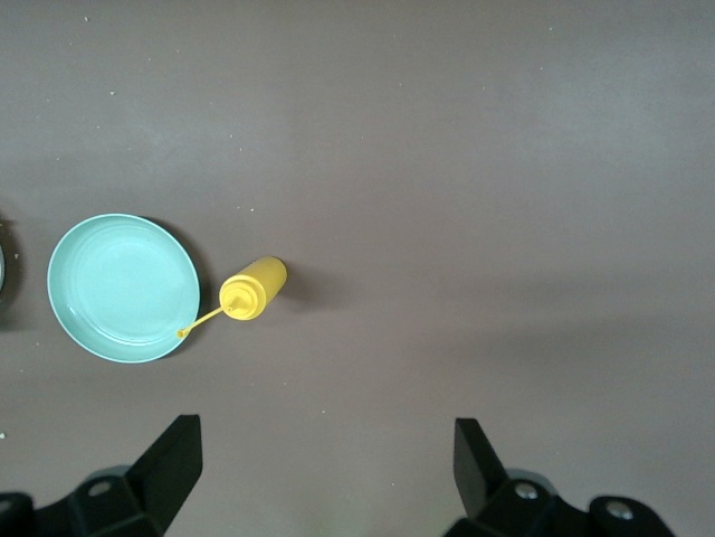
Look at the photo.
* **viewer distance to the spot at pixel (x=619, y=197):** 0.547 m
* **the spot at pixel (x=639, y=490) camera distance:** 0.620 m
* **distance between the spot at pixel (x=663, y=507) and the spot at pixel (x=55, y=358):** 0.897 m
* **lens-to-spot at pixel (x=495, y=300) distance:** 0.574 m
